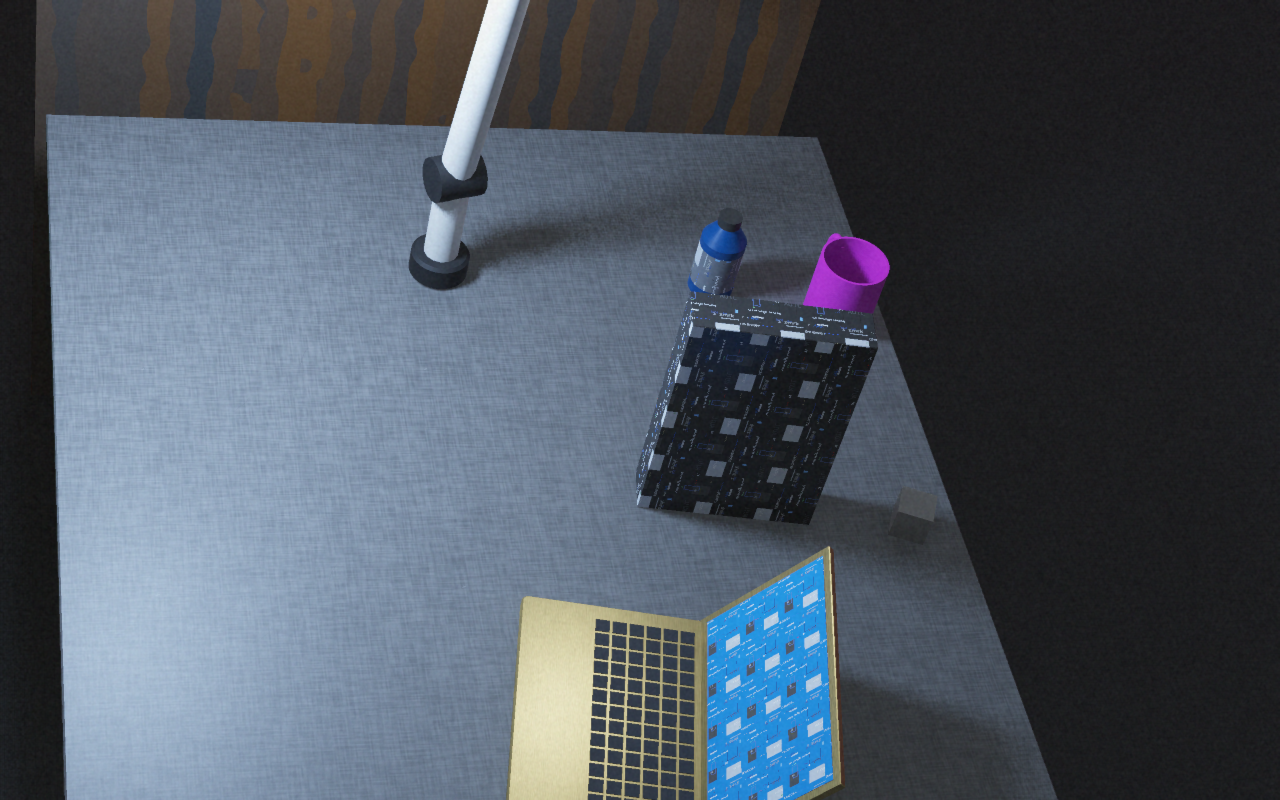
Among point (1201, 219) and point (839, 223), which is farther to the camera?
point (1201, 219)

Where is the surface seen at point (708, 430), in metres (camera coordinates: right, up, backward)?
(0.077, -0.034, -2.540)

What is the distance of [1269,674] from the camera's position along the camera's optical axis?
358.9 centimetres

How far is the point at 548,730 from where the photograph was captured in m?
2.376

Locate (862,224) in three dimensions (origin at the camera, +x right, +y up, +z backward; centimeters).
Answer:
(40.6, 32.0, -414.8)

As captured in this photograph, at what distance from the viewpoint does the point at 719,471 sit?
8.501 ft

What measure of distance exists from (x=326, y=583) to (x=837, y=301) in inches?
30.32

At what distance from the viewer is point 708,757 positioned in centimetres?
238.1

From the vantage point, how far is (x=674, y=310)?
2.872m

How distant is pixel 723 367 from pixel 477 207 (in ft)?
1.941

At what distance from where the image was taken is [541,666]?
95.71 inches

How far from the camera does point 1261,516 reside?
3.832 m

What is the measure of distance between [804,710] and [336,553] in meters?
0.554

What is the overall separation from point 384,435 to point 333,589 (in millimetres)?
238

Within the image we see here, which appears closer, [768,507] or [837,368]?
[837,368]

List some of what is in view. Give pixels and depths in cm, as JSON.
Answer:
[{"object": "bottle", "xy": [719, 255], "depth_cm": 284.0}, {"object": "box", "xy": [753, 407], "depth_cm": 251.6}]

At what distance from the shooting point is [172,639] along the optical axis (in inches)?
93.47

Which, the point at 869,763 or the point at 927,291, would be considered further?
the point at 927,291
